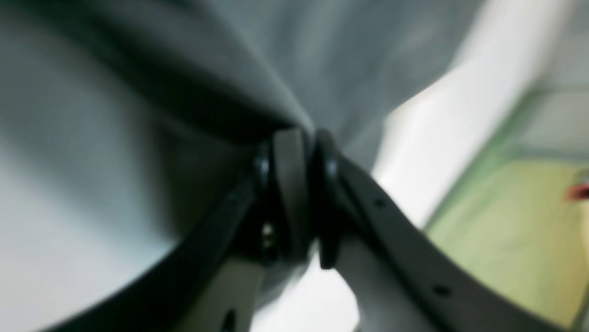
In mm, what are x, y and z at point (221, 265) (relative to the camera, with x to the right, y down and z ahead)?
(-14, 20, 65)

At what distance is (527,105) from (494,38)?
0.452ft

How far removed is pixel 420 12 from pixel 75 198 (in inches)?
10.79

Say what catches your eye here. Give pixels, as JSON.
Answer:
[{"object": "t-shirt", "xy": [260, 39]}]

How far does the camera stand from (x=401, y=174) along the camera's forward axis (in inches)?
12.44

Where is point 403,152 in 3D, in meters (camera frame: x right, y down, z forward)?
(0.105, -0.013, 0.312)

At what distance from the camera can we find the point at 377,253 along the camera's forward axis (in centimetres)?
6.7

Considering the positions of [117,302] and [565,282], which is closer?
[117,302]

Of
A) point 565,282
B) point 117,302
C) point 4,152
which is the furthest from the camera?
point 565,282

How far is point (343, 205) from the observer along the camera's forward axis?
3.33 inches

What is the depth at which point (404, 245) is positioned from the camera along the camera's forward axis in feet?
0.214

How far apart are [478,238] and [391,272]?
0.432 meters

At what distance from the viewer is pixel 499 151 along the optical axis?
413 millimetres

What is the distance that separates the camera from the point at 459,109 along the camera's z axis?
0.349m

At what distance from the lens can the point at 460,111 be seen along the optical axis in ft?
1.153

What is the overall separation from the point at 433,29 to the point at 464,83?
0.088 metres

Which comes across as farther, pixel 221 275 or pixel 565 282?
pixel 565 282

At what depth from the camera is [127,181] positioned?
171mm
